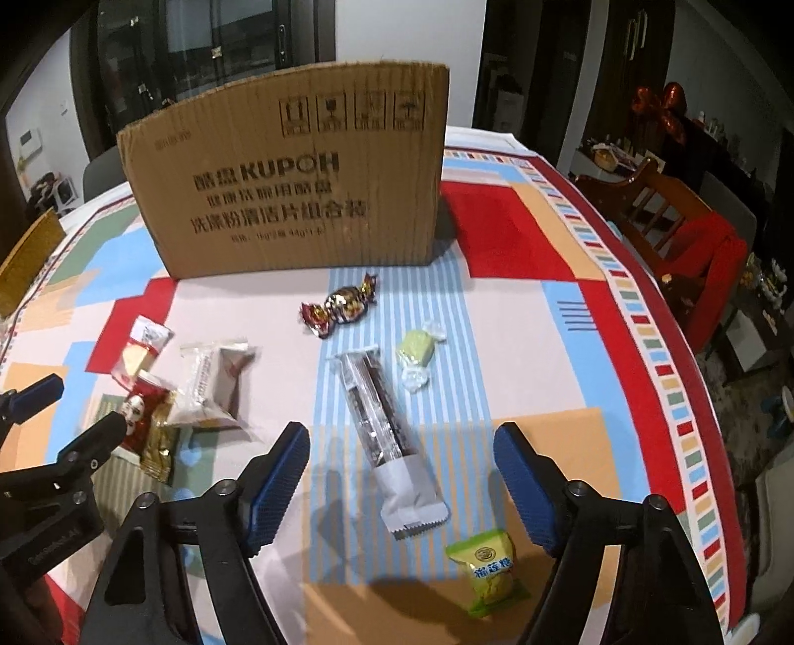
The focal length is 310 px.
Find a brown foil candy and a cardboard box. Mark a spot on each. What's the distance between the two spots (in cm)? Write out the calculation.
Brown foil candy: at (346, 305), depth: about 19.1 cm
Cardboard box: at (312, 164), depth: about 15.6 cm
Gap across the image: about 8.6 cm
Depth gap = 19.1 - 15.6 = 3.5 cm
Straight-line distance = sqrt(gap across the image^2 + depth gap^2) = sqrt(8.6^2 + 3.5^2) = 9.3 cm
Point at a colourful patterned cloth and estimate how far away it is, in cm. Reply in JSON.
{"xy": [574, 350], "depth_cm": 19.5}
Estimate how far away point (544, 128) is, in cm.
221.4
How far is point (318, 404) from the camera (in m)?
0.167
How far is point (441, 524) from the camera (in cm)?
13.1
